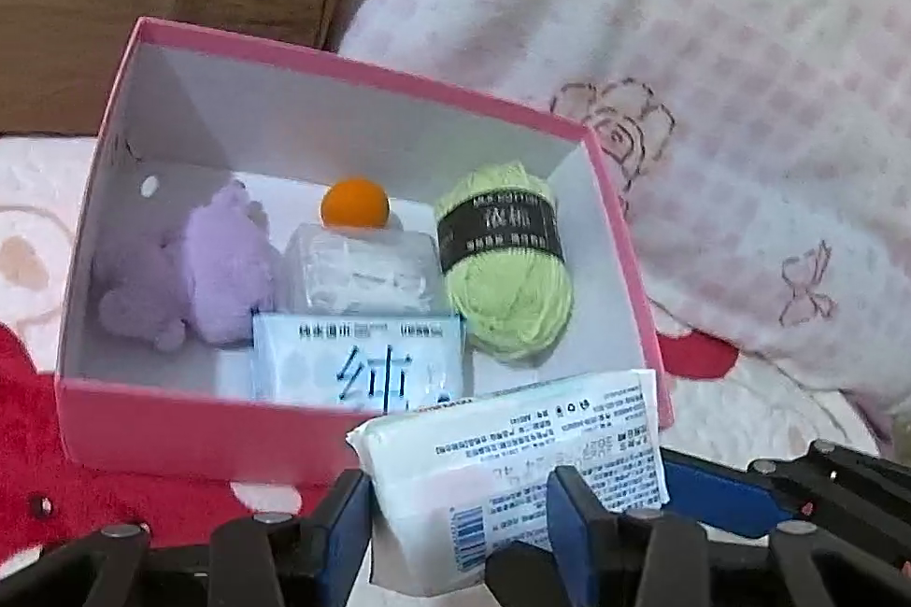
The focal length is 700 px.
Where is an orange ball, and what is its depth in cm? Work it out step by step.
Location: (352, 204)
Edges: (321, 203), (389, 203)
Apparent size = 389 - 321 = 68 px
Physical size ≈ 4.1 cm
Distance = focal length · physical size / apparent size = 700 · 4.1 / 68 = 42.2 cm
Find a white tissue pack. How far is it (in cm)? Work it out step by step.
Location: (461, 473)
Edges: (496, 394), (527, 541)
Apparent size = √((527 - 496)² + (541 - 394)²) = 150 px
Physical size ≈ 3.4 cm
Distance = focal length · physical size / apparent size = 700 · 3.4 / 150 = 15.9 cm
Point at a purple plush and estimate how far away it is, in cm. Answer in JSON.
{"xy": [202, 275], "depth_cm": 33.9}
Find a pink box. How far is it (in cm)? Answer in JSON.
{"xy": [202, 106], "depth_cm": 36.6}
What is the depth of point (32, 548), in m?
0.27
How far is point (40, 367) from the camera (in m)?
0.31
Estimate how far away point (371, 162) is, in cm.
43.1
